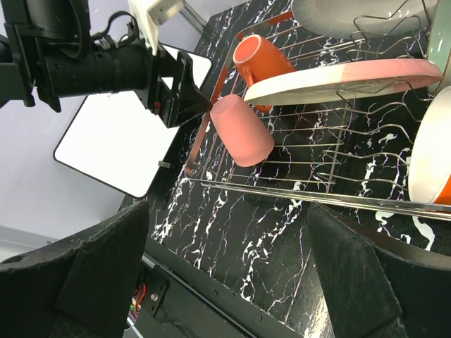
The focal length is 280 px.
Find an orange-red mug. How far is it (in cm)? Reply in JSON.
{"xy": [258, 60], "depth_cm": 43.9}
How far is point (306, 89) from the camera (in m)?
0.253
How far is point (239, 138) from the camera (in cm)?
43.1
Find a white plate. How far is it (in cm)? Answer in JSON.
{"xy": [329, 17], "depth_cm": 37.7}
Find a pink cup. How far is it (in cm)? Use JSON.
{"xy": [244, 135], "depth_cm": 43.2}
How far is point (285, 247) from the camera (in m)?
0.413
